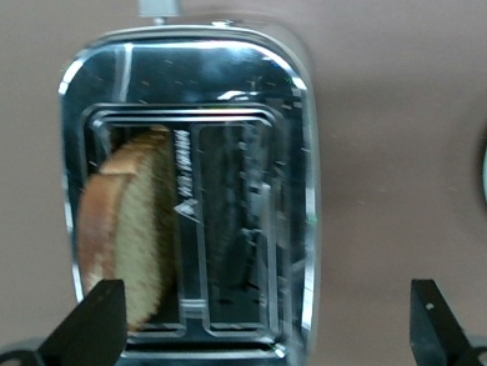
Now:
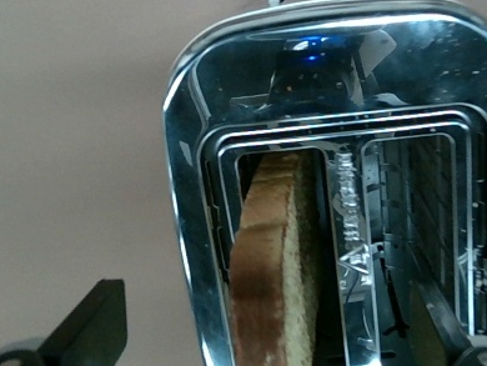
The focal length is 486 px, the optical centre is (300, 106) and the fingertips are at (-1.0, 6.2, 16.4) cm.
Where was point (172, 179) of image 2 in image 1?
[63, 139]
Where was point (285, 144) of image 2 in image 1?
[142, 122]
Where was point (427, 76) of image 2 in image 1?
[238, 83]
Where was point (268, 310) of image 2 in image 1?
[101, 223]
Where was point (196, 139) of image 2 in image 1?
[82, 112]
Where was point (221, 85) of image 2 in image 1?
[101, 76]
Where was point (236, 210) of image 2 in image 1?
[105, 166]
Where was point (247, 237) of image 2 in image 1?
[100, 178]
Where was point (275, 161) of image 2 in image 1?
[145, 138]
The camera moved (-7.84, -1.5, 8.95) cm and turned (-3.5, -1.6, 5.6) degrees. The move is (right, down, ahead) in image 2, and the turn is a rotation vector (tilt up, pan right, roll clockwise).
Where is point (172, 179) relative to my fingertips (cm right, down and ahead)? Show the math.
Match in image 1: (63, 139)
Lens distortion: small
Corrected for the turn = (63, 139) rotated by (3.5, 1.6, -5.6) degrees = (83, 131)
Shift in x = 83 - 172 = -89 px
Pixels from centre = 83 - 300 = -217 px
Depth = (focal length × move right - pixels from centre × move ahead) / shift = (486 × (-7.84) - (-217) × 8.95) / (-89) = (-3810.24 - (-1942.15)) / (-89) = -1868.09 / (-89) = 21.0 cm
Right of the camera = (x - centre x) × depth / focal length = (172 - 300) × 21.0 / 486 = -5.5 cm
Down from the camera = (y - centre y) × depth / focal length = (179 - 106) × 21.0 / 486 = 3.2 cm
Offset = (right, down, depth) - fingertips = (-5.5, 3.2, 21.0) - (-1.0, 6.2, 16.4) = (-4.5, -3.0, 4.6) cm
Would the fingertips close on that exact spot? no
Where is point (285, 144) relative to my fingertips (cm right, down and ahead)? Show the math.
Match in image 1: (142, 122)
Lens distortion: small
Corrected for the turn = (142, 122) rotated by (3.5, 1.6, -5.6) degrees = (158, 107)
Shift in x = 158 - 285 = -127 px
Pixels from centre = 158 - 300 = -142 px
Depth = (focal length × move right - pixels from centre × move ahead) / shift = (486 × (-7.84) - (-142) × 8.95) / (-127) = (-3810.24 - (-1270.9)) / (-127) = -2539.34 / (-127) = 20.0 cm
Right of the camera = (x - centre x) × depth / focal length = (285 - 300) × 20.0 / 486 = -0.6 cm
Down from the camera = (y - centre y) × depth / focal length = (144 - 106) × 20.0 / 486 = 1.6 cm
Offset = (right, down, depth) - fingertips = (-0.6, 1.6, 20.0) - (-1.0, 6.2, 16.4) = (0.4, -4.6, 3.6) cm
Would the fingertips close on that exact spot? no
